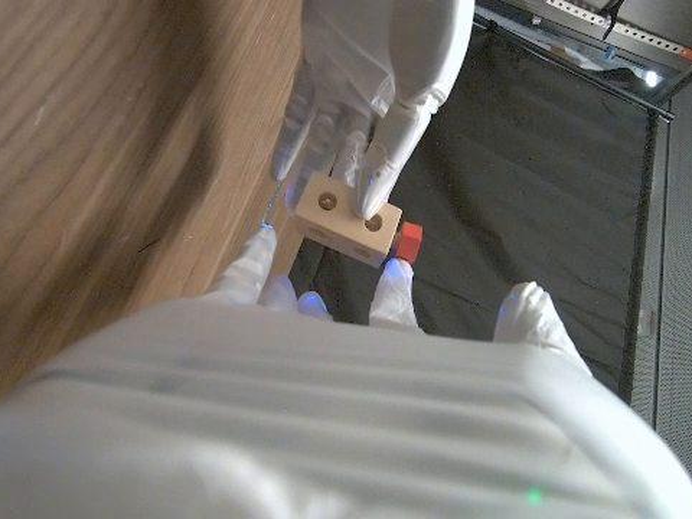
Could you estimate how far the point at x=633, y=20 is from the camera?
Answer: Somewhere near 63.0 inches.
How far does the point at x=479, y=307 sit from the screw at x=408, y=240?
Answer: About 23.8 inches.
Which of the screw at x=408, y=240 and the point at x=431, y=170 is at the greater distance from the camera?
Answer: Looks like the point at x=431, y=170.
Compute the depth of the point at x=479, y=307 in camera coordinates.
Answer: The depth is 28.4 inches.
